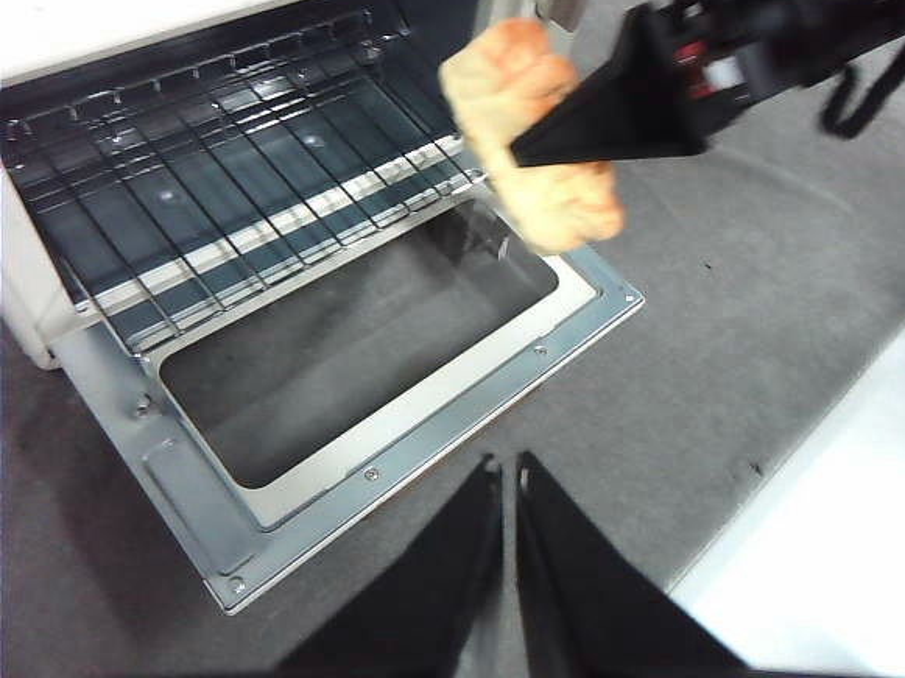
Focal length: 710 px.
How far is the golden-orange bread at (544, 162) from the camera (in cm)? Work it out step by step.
True size ≈ 10.6 cm
Endpoints: (487, 29), (579, 244)
Apparent size = √((579 − 487)² + (244 − 29)²) = 234 px
Distance from the camera = focal length × true size / apparent size = 710 × 10.6 / 234 = 32.2 cm
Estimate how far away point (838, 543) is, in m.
0.44
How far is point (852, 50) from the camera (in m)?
0.27
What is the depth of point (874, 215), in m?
0.62
